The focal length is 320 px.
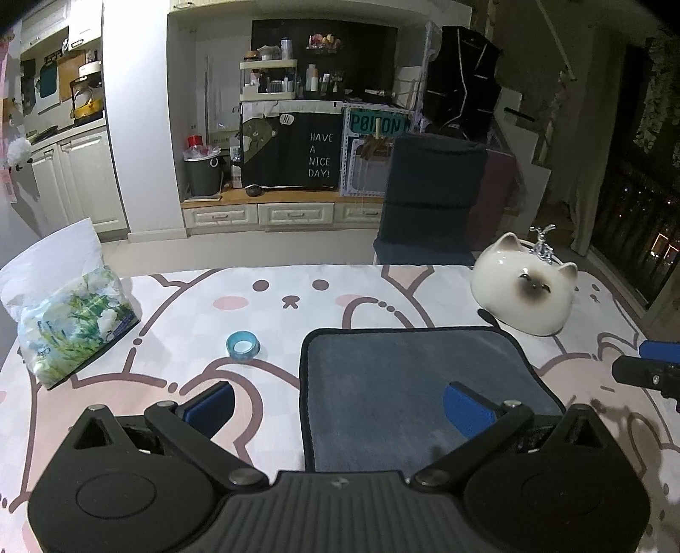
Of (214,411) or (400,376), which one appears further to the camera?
(400,376)

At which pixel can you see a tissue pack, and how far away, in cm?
(72, 327), 29.7 cm

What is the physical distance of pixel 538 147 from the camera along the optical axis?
1739mm

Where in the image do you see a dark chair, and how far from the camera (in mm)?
(429,200), 1097 mm

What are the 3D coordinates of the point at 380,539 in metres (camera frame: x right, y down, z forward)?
(0.007, 0.038, 0.043)

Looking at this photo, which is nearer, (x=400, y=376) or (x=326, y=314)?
(x=400, y=376)

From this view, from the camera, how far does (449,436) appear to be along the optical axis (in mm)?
288

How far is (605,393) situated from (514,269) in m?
0.250

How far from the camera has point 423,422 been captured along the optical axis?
30.3 cm

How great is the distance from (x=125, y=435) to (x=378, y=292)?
422 mm

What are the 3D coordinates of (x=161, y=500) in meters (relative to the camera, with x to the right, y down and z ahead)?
(-0.034, 0.037, 0.046)

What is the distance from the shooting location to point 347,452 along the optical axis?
27.0 centimetres

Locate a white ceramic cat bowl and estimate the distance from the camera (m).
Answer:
(527,289), 0.395 m

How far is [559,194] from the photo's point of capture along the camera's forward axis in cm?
232.3

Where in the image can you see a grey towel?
(408, 383)

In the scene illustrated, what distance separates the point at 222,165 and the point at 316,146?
2.078 feet

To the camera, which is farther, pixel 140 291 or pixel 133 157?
pixel 133 157

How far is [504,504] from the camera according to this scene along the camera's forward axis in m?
0.046

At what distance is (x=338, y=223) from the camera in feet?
6.699

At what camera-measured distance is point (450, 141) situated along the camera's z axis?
3.250 ft

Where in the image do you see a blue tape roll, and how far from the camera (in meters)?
[243, 345], 0.371 meters

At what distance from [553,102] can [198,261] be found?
2650 mm
